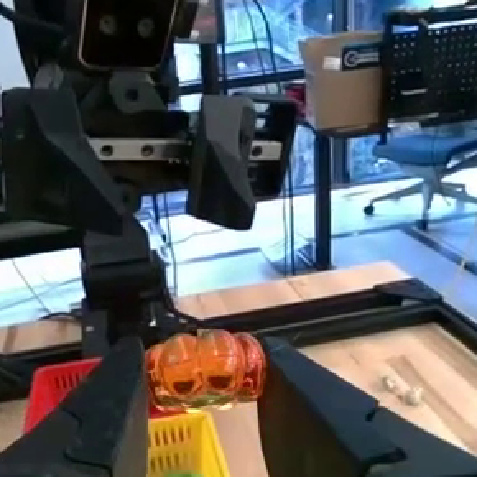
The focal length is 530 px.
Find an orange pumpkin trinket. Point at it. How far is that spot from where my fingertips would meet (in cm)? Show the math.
Where the fingertips would meet: at (213, 359), depth ≈ 10.9 cm
Orange pumpkin trinket: at (204, 369), depth ≈ 9.6 cm
Forward = object depth - fingertip depth = 9.6 - 10.9 = -1.3 cm
Right of the fingertips ≈ -0.3 cm
Down from the fingertips ≈ -0.1 cm
Straight-line distance = √(forward² + right² + down²) = √((-1.3)² + (-0.3)² + (-0.1)²) = 1.3 cm
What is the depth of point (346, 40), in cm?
209.5
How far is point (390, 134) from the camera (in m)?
2.21
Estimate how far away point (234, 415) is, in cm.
53.4
